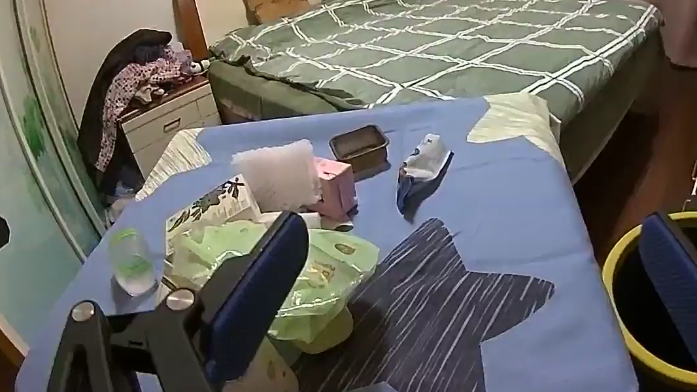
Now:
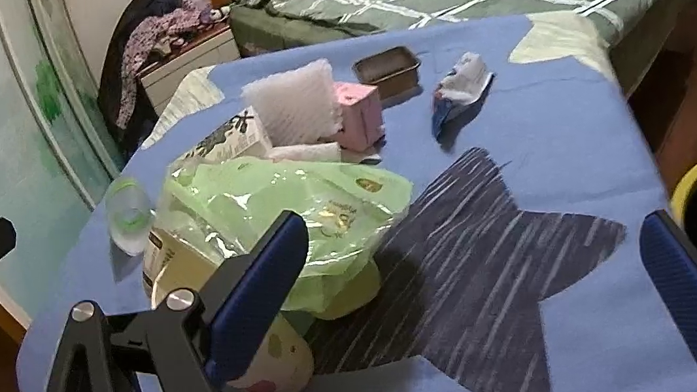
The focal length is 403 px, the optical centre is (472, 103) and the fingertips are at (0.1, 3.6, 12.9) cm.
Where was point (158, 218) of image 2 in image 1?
[175, 267]
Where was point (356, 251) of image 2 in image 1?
[335, 298]
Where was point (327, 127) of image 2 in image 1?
[308, 197]
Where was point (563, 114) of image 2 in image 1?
[510, 190]
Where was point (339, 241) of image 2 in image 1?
[322, 290]
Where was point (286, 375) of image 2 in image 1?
out of view
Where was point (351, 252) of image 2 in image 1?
[331, 299]
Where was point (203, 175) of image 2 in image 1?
[211, 235]
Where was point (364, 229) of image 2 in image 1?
[341, 282]
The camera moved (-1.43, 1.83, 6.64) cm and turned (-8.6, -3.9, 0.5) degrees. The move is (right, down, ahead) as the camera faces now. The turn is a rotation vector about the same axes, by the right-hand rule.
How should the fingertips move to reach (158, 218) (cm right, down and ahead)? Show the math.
Match in image 1: (175, 267)
Lens distortion: too large to triangulate
Depth by eye ~ 17.2 cm
Right of the camera ~ -18.0 cm
Down from the camera ~ 6.6 cm
From the fingertips = (right, down, depth) - fingertips = (-18.0, 6.6, 17.2) - (0.1, 3.6, 12.9) = (-18.1, 3.0, 4.3) cm
Would the fingertips close on that exact spot? no
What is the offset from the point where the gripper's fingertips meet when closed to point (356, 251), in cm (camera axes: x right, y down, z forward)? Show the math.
Match in image 1: (335, 298)
Lens distortion: too large to triangulate
Depth by eye ~ 18.0 cm
Right of the camera ~ -5.6 cm
Down from the camera ~ 7.2 cm
From the fingertips = (right, down, depth) - fingertips = (-5.6, 7.2, 18.0) - (0.1, 3.6, 12.9) = (-5.7, 3.6, 5.1) cm
Would the fingertips close on that exact spot? no
